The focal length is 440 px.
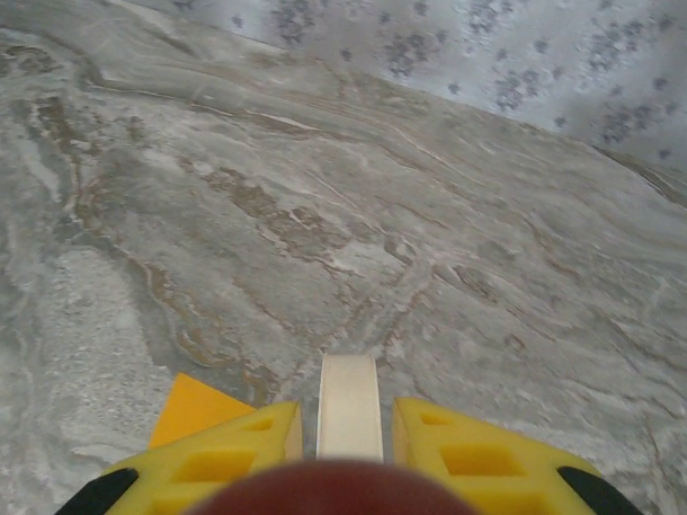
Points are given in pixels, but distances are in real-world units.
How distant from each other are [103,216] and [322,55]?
0.278m

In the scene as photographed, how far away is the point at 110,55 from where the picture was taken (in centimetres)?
40.0

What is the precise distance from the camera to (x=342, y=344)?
284mm

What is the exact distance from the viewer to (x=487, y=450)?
72 millimetres

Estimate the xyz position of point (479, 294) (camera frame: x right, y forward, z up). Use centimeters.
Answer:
(10.1, 32.7, -2.8)

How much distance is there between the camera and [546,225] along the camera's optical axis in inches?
15.04

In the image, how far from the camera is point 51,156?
0.323m

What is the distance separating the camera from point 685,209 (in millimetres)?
434

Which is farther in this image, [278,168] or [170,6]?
[170,6]

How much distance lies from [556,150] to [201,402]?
408 mm

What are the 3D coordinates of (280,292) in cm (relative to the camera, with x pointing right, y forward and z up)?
(-4.2, 29.6, -2.3)

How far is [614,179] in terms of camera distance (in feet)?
1.439

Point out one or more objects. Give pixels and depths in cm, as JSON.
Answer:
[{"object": "cream handle", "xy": [348, 383], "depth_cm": 9.7}]

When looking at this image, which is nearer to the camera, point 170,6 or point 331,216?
point 331,216

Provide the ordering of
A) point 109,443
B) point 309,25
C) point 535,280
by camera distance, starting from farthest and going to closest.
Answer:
point 309,25 > point 535,280 > point 109,443

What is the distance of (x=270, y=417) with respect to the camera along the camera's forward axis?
0.083 metres

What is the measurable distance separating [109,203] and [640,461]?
0.393 metres

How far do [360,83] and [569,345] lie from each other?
1.019ft
